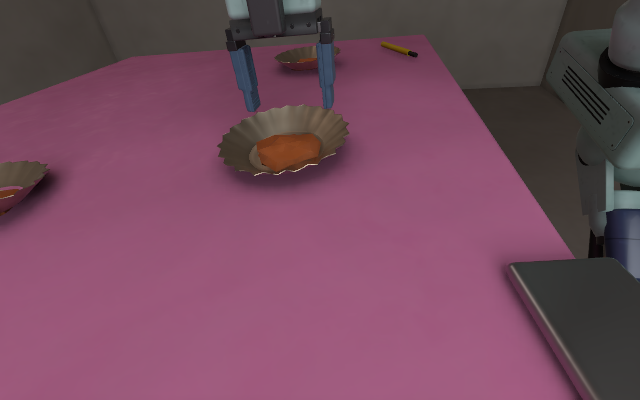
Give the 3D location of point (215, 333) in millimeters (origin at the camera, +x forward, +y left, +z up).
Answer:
(233, 80, -102)

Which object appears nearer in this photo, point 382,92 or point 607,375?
point 607,375

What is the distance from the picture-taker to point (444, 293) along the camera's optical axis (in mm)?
242

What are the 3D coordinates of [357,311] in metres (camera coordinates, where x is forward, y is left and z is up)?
(0.237, -0.029, -0.086)

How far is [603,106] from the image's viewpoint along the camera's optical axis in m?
0.471

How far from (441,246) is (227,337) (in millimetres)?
199

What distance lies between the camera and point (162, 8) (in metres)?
2.715

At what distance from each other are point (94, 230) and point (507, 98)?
9.504 feet

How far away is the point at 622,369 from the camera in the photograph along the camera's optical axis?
0.176 meters

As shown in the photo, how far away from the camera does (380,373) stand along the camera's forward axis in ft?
0.654

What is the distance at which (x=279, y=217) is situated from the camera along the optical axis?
0.339 m

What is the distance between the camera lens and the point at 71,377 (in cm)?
21.6

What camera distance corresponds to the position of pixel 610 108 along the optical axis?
1.500 ft

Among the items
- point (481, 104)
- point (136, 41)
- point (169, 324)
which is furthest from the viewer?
point (136, 41)

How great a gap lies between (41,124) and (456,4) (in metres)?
2.750

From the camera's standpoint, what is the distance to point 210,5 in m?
2.644

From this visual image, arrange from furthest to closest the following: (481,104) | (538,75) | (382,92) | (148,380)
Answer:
(538,75) → (481,104) → (382,92) → (148,380)

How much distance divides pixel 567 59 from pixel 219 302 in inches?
27.93

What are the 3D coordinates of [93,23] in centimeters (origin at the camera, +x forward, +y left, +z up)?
(280.4, 207.8, 161.9)

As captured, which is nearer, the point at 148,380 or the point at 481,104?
the point at 148,380

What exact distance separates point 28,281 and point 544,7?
3.216m

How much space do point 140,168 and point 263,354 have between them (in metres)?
0.376

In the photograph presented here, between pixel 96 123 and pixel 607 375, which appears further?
pixel 96 123
